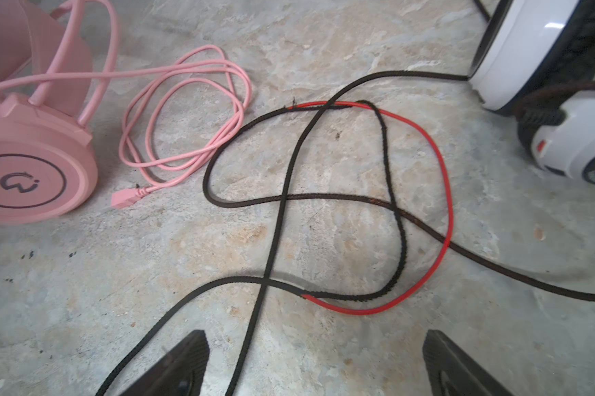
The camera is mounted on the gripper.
**Question:** Relative to the white-and-black headphones located at (566, 98), is steering to the left a move toward or away from it?
A. away from B. toward
**Answer:** A. away from

**Question:** From the camera's viewpoint, on which side of the white-and-black headphones located at (566, 98) is the pink plug located at (121, 197) not located: left or right?
A. right B. left
**Answer:** A. right

**Question:** Quick one, camera's view: which side of the pink plug located at (121, 197) is closer to the gripper, right or left?
A. right B. left
**Answer:** A. right

**Question:** If you swept your eyes up from the bottom edge of the picture, which of the pink plug located at (121, 197) or the white-and-black headphones located at (566, 98) would you come to first?
A. the white-and-black headphones B. the pink plug
**Answer:** B. the pink plug

**Question:** Subtracting the camera distance of the pink plug located at (121, 197) from that of the white-and-black headphones located at (566, 98), is the result negative or positive?
A. negative B. positive
**Answer:** A. negative

